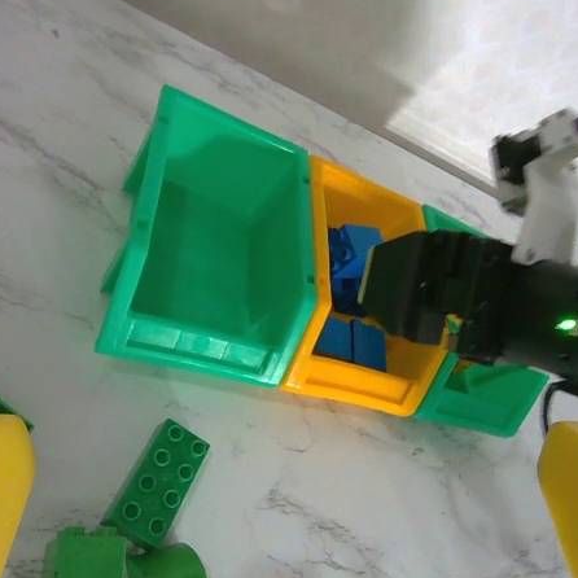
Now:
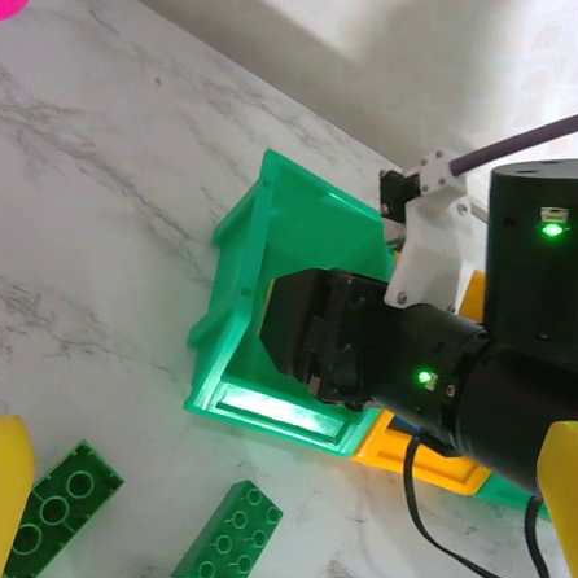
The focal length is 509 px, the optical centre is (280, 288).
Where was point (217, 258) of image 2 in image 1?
[130, 206]
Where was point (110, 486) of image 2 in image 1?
hidden
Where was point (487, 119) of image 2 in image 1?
[410, 50]
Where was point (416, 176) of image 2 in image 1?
moved
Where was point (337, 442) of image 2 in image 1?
[263, 373]
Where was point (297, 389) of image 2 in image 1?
[217, 324]
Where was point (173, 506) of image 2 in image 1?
[95, 449]
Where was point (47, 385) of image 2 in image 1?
out of view
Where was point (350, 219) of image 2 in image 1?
[264, 154]
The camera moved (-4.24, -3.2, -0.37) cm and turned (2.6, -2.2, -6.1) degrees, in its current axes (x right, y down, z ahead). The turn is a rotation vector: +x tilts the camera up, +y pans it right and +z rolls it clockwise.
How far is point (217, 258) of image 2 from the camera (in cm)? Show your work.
Match in image 1: (130, 206)
Lens distortion: small
With the camera's turn undone = (130, 206) rotated by (-2.6, 2.2, 6.1) degrees = (160, 216)
Shift in x = 160 - 217 = -57 px
Pixels from centre = 160 - 280 = -120 px
Depth = (focal length * move right - pixels from centre * move ahead) / shift = (509 * (-4.24) - (-120) * (-0.37)) / (-57) = (-2158.16 - 44.4) / (-57) = -2202.56 / (-57) = 38.6 cm
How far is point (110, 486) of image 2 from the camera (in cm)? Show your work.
Match in image 1: hidden, so can't triangulate
Depth by eye ≈ 25.8 cm
